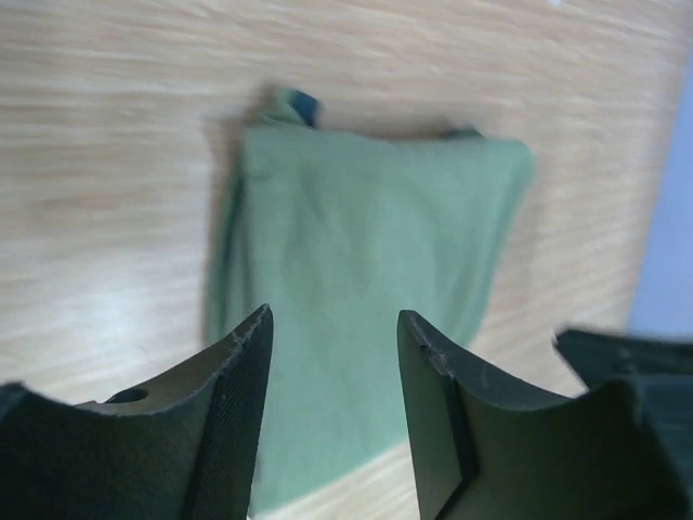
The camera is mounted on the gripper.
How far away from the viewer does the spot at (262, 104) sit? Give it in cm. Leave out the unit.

22.9

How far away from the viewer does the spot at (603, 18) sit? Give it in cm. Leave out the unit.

38.7

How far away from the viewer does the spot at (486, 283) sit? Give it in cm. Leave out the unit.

32.9

